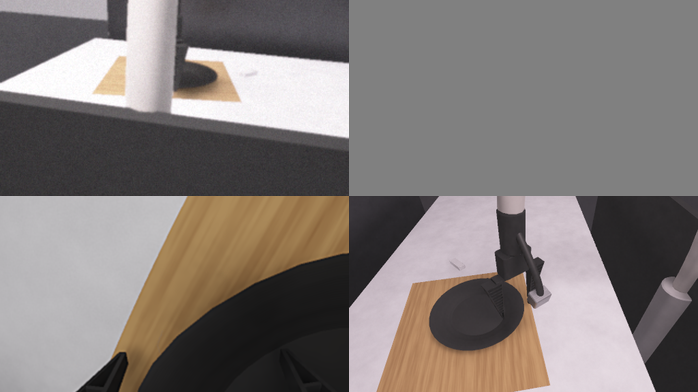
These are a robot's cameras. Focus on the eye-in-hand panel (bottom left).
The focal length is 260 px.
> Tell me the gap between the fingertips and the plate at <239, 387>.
I'd put it at 0.041 m.
